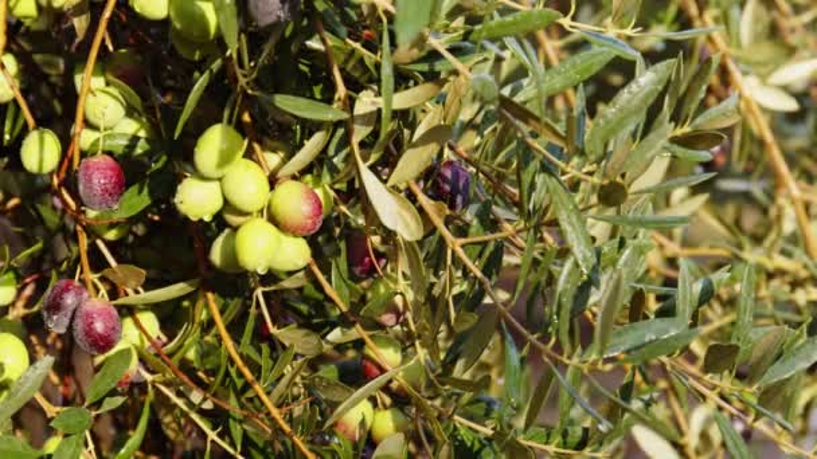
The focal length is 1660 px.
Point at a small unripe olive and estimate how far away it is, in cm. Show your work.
Position in the image: (218, 150)
Endpoints: (202, 175), (231, 126)
Apparent span = √((231 - 202)² + (175 - 126)²) = 57 px
Real span ≈ 2.1 cm
Distance = focal length × real span / apparent span = 1660 × 2.1 / 57 = 61.2 cm
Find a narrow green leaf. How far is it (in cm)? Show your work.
Position in the image: (387, 81)
Endpoints: (382, 138), (403, 2)
Apparent span = √((403 - 382)² + (138 - 2)²) = 138 px
Real span ≈ 4.8 cm
Distance = focal length × real span / apparent span = 1660 × 4.8 / 138 = 57.7 cm
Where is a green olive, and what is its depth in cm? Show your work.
Position in the image: (246, 185)
Endpoints: (237, 161), (255, 211)
Apparent span = √((255 - 237)² + (211 - 161)²) = 53 px
Real span ≈ 2.0 cm
Distance = focal length × real span / apparent span = 1660 × 2.0 / 53 = 62.6 cm
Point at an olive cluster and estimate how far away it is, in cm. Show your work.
Position in the image: (249, 207)
Endpoints: (194, 152), (304, 266)
Apparent span = √((304 - 194)² + (266 - 152)²) = 158 px
Real span ≈ 6.0 cm
Distance = focal length × real span / apparent span = 1660 × 6.0 / 158 = 63.0 cm
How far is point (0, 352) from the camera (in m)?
0.666
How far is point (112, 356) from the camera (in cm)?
66.1
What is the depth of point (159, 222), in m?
0.724
